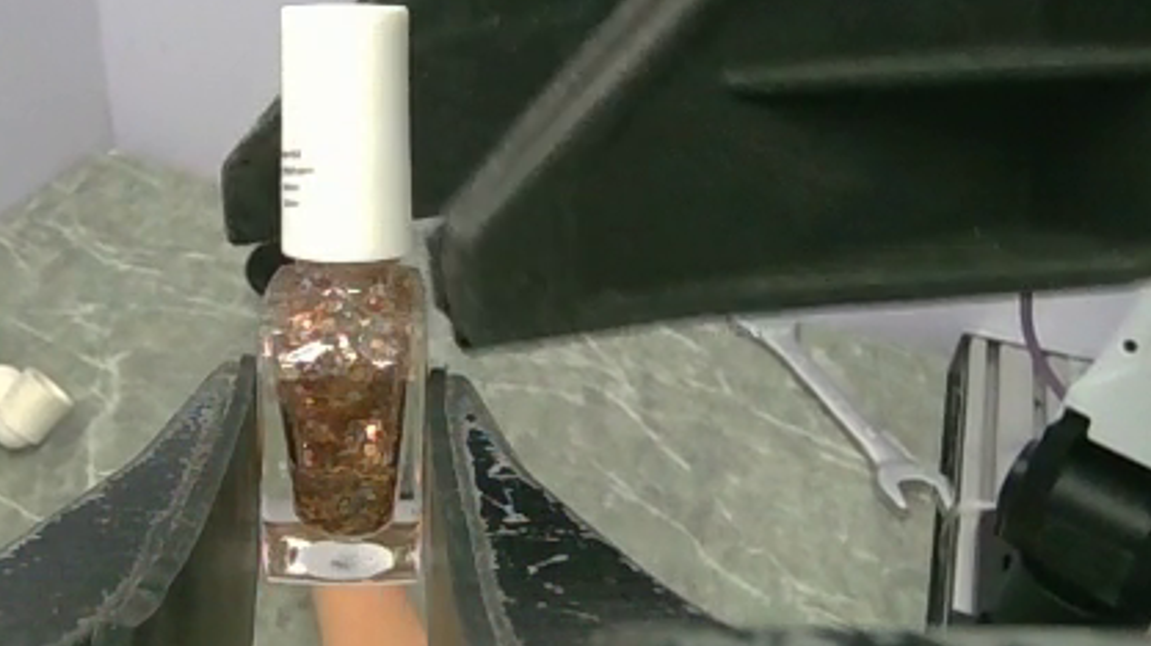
The breadth of the white cap is about 16 millimeters.
The object referred to as the white cap is roughly 31 millimeters long.
Going straight from the silver spanner at (823, 401) to the white cap at (346, 128) covers 689 millimeters.
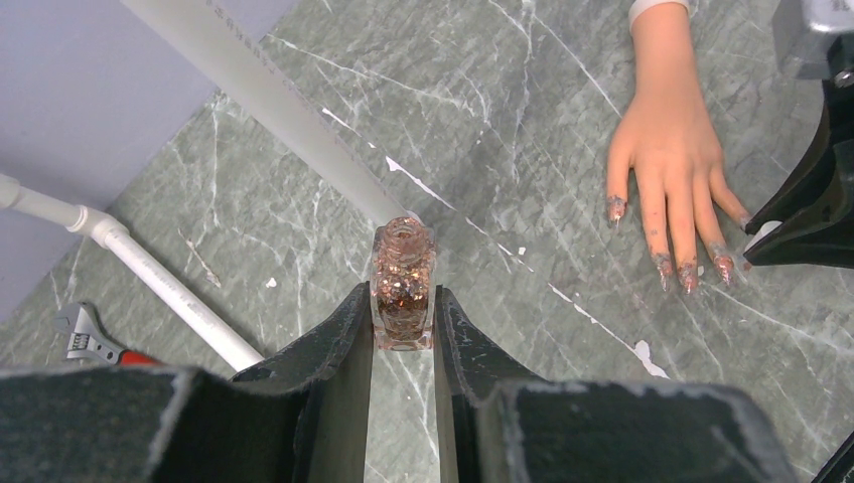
The breadth of the glitter bottle is about 18 millimeters.
The object referred to as the glitter bottle is roughly 45 millimeters long.
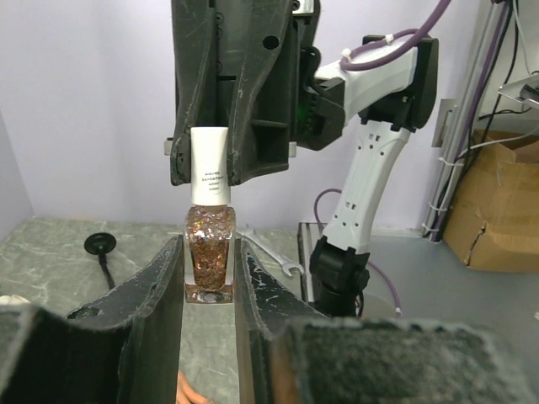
The breadth of the white cylindrical cap is about 13 millimeters.
The object referred to as the white cylindrical cap is roughly 29 millimeters long.
